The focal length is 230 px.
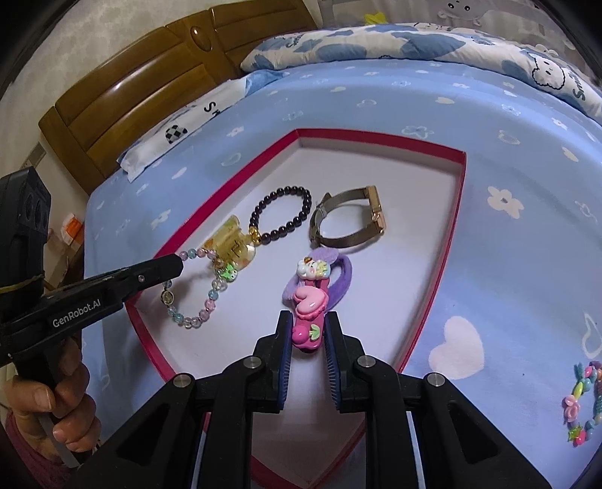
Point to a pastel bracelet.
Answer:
(198, 320)

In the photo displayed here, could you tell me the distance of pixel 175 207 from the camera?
302 mm

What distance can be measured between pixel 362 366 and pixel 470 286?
105 mm

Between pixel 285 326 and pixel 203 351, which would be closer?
pixel 285 326

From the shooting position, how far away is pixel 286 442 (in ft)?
0.331

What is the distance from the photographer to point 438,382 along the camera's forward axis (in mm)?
63

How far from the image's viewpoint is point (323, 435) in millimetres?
99

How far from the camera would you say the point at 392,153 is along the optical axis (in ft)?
0.712

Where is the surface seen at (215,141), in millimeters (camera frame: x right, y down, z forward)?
(-201, -263, 445)

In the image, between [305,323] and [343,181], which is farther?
[343,181]

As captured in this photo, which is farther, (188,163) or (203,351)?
(188,163)

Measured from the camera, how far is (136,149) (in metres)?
0.564

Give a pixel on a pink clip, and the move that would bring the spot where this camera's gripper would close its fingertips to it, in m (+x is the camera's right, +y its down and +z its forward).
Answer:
(309, 320), offset (0.001, -0.002, -0.003)

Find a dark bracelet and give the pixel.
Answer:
[286, 214]

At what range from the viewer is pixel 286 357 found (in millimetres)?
85

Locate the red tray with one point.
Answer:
(456, 196)

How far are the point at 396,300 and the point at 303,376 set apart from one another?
0.241ft

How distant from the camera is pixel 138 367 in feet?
0.504

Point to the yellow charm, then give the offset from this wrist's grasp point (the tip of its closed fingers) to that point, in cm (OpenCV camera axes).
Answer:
(235, 246), offset (-5.8, -4.6, 5.5)

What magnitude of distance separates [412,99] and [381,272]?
0.358 metres

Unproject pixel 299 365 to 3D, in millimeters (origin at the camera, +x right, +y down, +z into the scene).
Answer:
(-4, 65, 129)

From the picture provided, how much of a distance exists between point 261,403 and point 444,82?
0.618 meters
